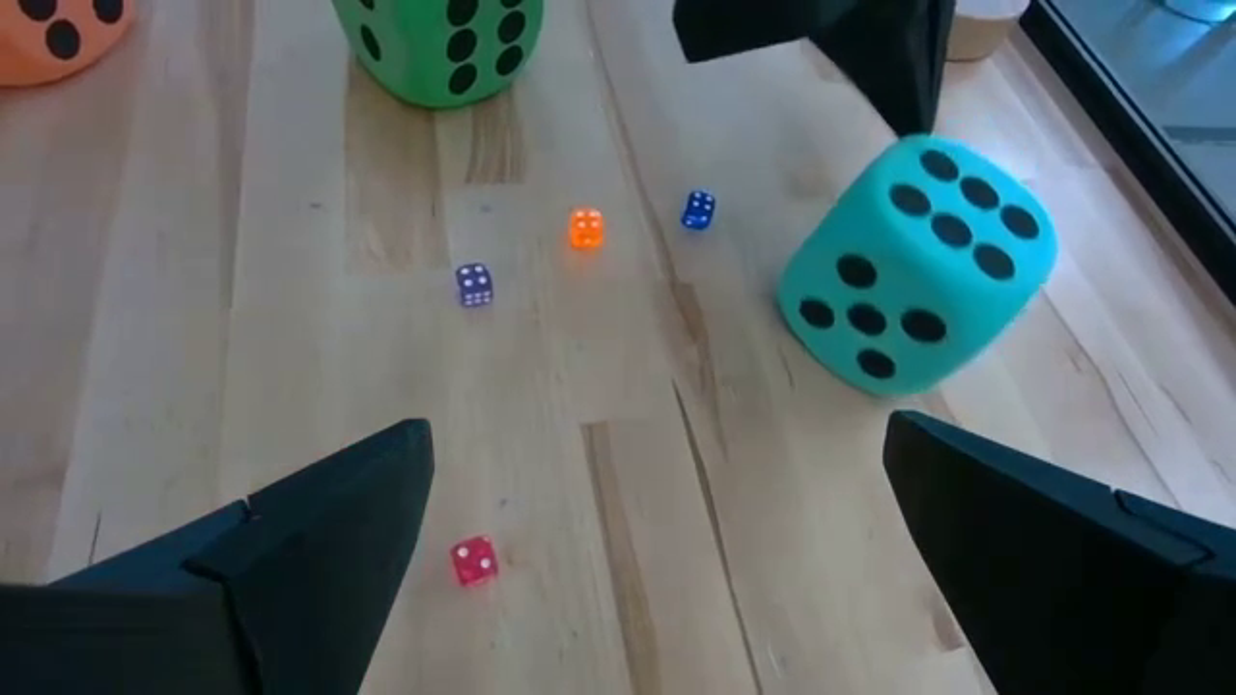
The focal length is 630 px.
Left or right: which way does the small red die at pixel 474,558 travel to reach the teal die at pixel 920,267 in this shot? right
As seen in the frame, should the teal die at pixel 920,267 be carried up or down to reach the small red die at pixel 474,558? down
Can you confirm whether the teal die at pixel 920,267 is wider than 6 inches? Yes or no? No.
